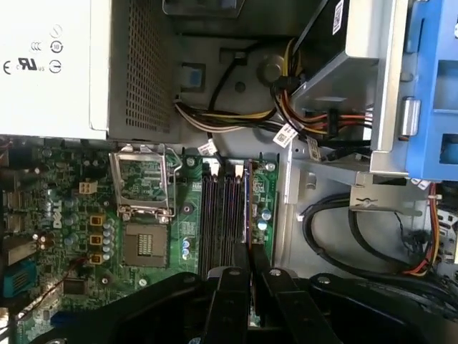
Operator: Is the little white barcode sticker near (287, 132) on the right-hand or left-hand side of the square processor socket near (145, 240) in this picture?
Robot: right
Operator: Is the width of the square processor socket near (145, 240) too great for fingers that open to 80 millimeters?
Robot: no
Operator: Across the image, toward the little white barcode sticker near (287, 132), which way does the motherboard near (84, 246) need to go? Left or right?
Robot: right
